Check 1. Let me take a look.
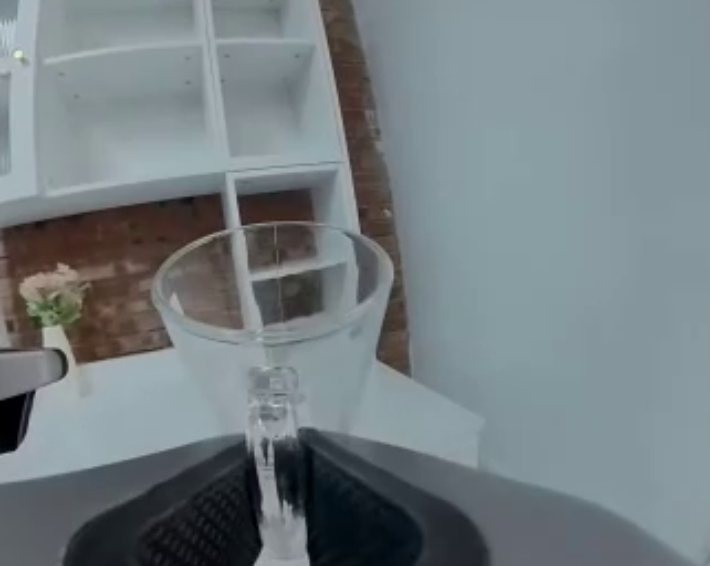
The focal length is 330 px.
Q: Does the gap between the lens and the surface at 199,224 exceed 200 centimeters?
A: no
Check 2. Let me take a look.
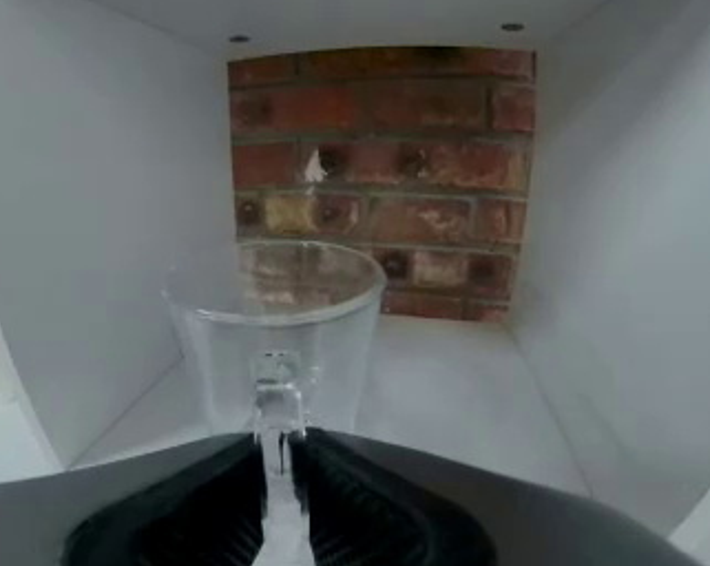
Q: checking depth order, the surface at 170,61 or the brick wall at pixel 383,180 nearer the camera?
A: the surface at 170,61
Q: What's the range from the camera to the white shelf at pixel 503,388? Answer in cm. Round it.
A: 22 centimeters
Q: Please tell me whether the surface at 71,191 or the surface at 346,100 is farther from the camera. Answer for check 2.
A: the surface at 346,100
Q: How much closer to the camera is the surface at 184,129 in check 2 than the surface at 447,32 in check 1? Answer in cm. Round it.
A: 59 centimeters
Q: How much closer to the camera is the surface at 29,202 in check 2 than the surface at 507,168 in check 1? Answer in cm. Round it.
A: 67 centimeters
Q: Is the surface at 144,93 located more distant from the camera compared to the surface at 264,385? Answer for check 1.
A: yes
